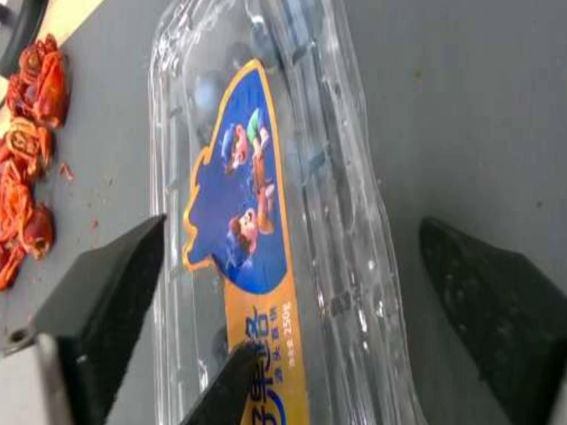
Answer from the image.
Q: what depth is the surface at (415, 256) at
a. 6.6 cm b. 12.7 cm
A: b
Q: For this image, determine the depth of the surface at (96, 236).
a. 58.1 cm b. 12.6 cm c. 27.0 cm
A: c
Q: what is distance of the surface at (178, 40) to the camera
a. 25.5 cm b. 38.7 cm
A: a
Q: Could you estimate how far the surface at (221, 19) is from the camera?
a. 5.8 cm b. 11.4 cm c. 22.5 cm
A: c
Q: What distance separates the surface at (421, 25) from the camera?
a. 24.4 cm b. 14.4 cm c. 8.5 cm
A: b
Q: Please verify whether the lens is less than 7 cm from the surface at (447, 56).
a. Yes b. No
A: b
Q: Give the depth of the surface at (8, 3) relative to the camera.
a. 37.3 cm b. 57.1 cm
A: b
